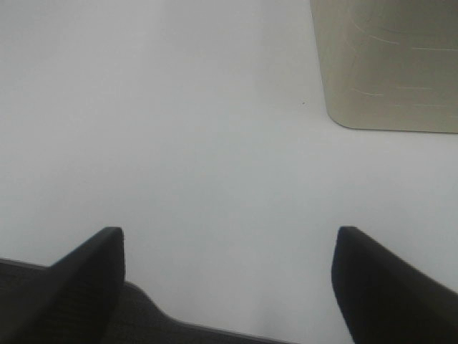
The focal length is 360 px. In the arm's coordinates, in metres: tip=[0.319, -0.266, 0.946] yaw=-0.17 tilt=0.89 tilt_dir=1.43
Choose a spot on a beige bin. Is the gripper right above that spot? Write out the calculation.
Beige bin: at (390, 68)
Going straight down, the gripper lands at: (232, 322)
Error right in the picture ≈ 0.152 m
Error up in the picture ≈ 0.212 m
Picture right, in the arm's axes = (cos(yaw), sin(yaw)) = (cos(-0.17), sin(-0.17)) = (0.986, -0.169)
Picture up, in the arm's axes = (-sin(yaw), cos(yaw)) = (0.169, 0.986)
Move = error right * picture right + error up * picture up = 0.152 * (0.986, -0.169) + 0.212 * (0.169, 0.986) = (0.186, 0.183) m
Goal = tip + move = (0.319, -0.266) + (0.186, 0.183) = (0.505, -0.083) m
Length of the move = sqrt(0.186^2 + 0.183^2) = 0.261 m
Lined up (within 0.02 m)? 0.261 >= 0.02, so no
